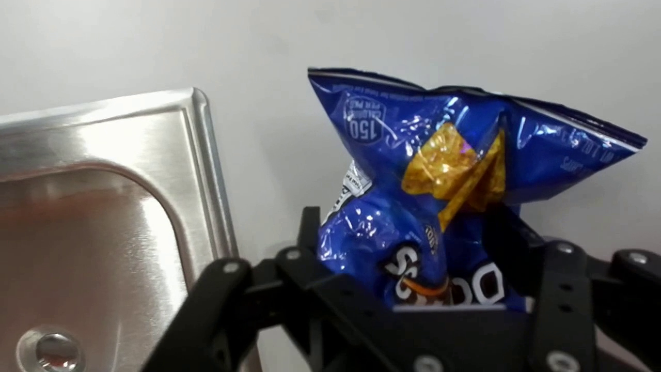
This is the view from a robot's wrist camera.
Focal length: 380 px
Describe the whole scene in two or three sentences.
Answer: A crumpled blue snack packet with orange-yellow artwork and white lettering sits on or just above a pale, plain surface. Black gripper parts reach in from the bottom of the picture around it. Part of a stainless steel sink with a round drain is visible on the left.
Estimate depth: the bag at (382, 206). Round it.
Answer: ~0.17 meters.
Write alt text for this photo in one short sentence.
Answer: Black gripper fingers around a crumpled blue snack packet beside a metal sink.
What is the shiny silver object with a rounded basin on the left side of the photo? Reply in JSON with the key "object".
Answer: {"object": "metal sink"}
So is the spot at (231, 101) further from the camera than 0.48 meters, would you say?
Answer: Nope.
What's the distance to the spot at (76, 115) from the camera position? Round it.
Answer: ~0.21 meters.
